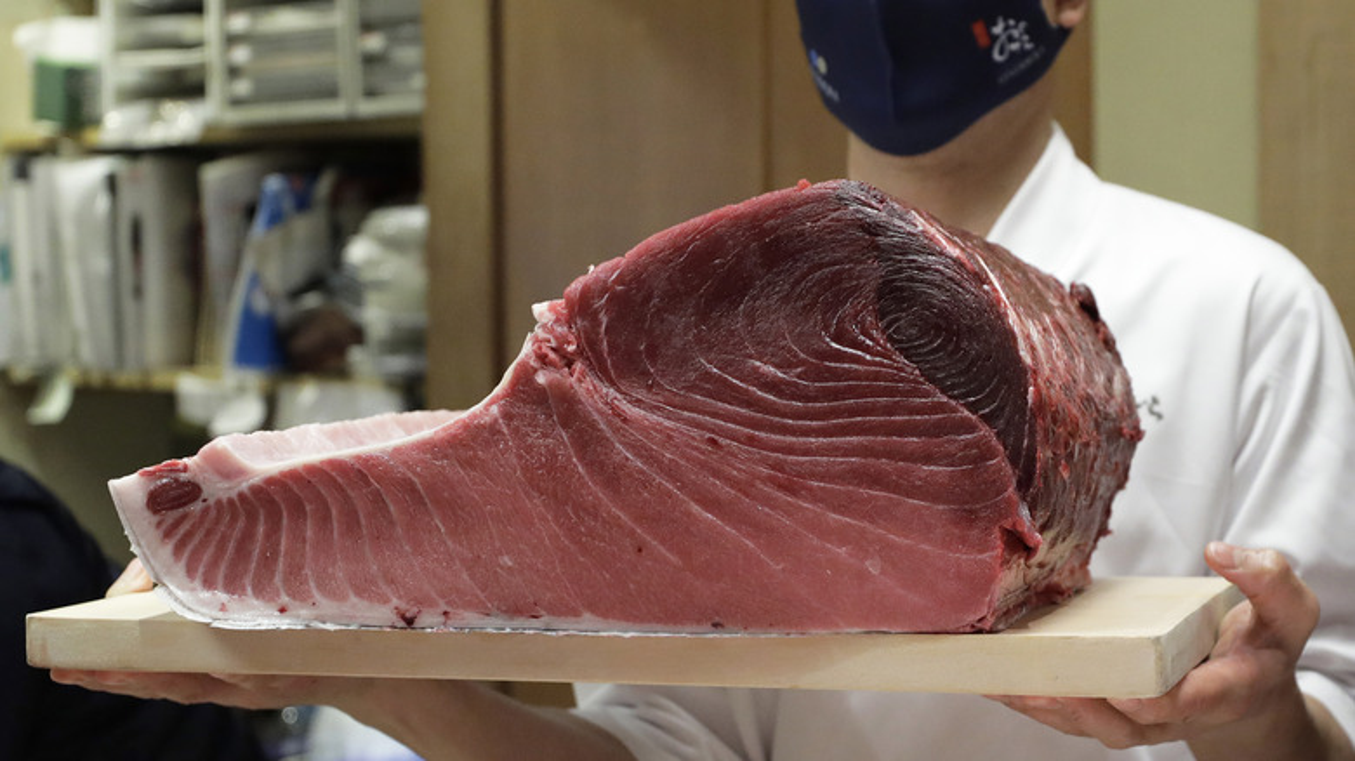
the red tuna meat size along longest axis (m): 0.483
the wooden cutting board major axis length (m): 0.568
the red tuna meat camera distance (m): 1.103
